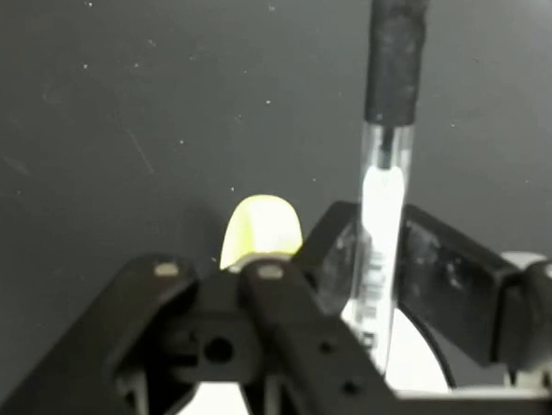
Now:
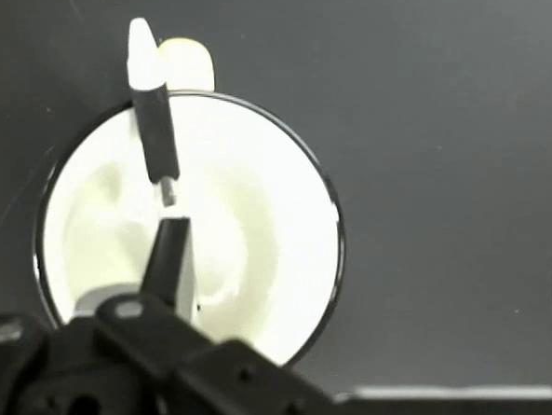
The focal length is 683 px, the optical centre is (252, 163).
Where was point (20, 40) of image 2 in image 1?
[93, 198]
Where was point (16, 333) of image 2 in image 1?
on the gripper
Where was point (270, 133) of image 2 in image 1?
hidden
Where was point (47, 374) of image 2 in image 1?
on the gripper
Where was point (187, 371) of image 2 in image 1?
on the gripper
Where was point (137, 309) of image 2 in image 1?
on the gripper
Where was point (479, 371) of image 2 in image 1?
out of view
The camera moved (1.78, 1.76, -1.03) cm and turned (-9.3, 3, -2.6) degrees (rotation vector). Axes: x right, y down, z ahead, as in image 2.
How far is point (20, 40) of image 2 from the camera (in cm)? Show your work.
Match in image 1: (93, 198)
Lens distortion: small
With the camera's turn undone = (93, 198) rotated by (9.3, -3, 2.6) degrees = (55, 78)
Parallax in y = 78 − 40 = 38 px
Pixels from centre = 78 − 163 = -85 px
Depth = (focal length × move down − pixels from centre × move ahead) / parallax = (683 × 1.76 − (-85) × (-1.03)) / 38 = (1202.08 − 87.55) / 38 = 1114.53 / 38 = 29.3 cm
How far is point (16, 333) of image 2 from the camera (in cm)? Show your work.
Match in image 1: it moves with the camera, so can't triangulate
Depth ≈ 10.6 cm
